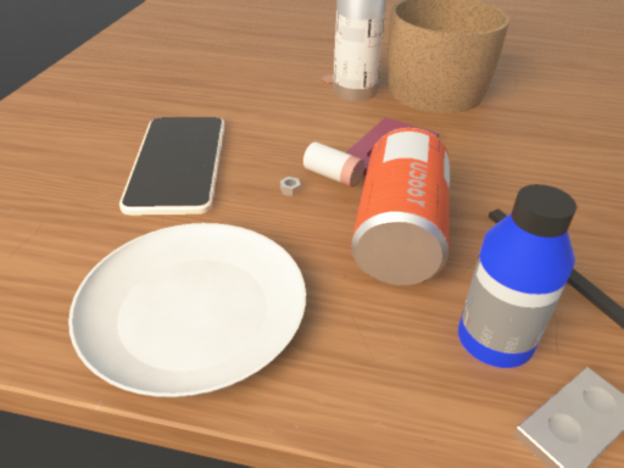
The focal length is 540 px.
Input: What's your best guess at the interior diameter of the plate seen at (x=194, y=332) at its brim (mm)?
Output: 149 mm
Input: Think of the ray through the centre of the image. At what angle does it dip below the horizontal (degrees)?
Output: 40°
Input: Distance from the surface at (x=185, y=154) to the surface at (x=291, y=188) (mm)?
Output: 114 mm
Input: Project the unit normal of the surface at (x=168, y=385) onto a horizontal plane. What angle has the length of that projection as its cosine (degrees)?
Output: 65°
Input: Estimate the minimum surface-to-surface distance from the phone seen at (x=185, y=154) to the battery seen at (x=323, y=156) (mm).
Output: 79 mm
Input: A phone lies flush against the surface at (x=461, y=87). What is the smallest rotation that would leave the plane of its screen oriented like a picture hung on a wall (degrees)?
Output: 6°
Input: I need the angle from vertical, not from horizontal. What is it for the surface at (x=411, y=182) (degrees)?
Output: 87°
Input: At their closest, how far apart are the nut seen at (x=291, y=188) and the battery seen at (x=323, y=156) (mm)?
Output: 20 mm
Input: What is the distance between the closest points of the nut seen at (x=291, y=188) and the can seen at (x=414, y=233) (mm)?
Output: 60 mm
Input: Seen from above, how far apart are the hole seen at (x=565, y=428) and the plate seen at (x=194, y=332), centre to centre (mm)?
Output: 237 mm
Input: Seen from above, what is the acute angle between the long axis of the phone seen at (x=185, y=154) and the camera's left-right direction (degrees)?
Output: 87°
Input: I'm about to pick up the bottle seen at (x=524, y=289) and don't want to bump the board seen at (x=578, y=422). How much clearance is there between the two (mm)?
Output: 26 mm
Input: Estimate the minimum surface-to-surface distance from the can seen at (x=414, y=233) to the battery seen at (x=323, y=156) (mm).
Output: 12 mm
